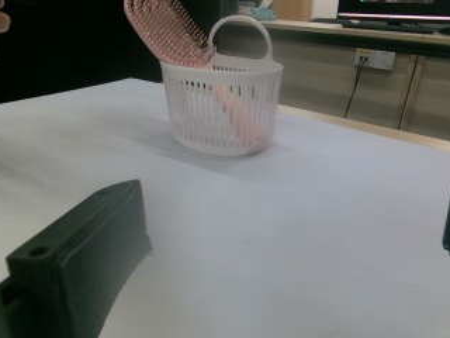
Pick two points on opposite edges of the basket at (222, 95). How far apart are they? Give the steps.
Real span ≈ 12.6 cm
Opposite edges: (167, 96), (281, 78)
Span in the image = √((281 − 167)² + (96 − 78)²) = 115 px
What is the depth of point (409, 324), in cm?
17.0
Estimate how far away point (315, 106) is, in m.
1.614
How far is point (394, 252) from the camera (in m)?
0.218
